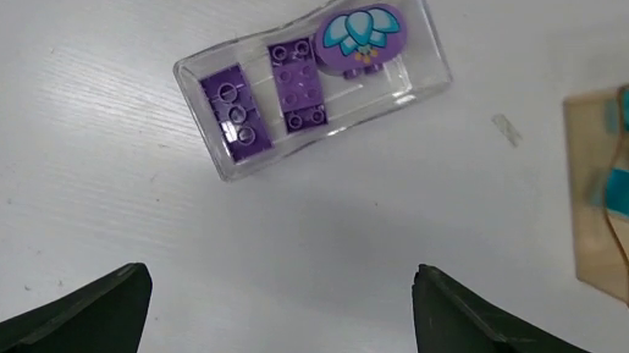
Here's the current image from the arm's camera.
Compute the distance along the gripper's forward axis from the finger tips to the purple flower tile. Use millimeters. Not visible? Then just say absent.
218
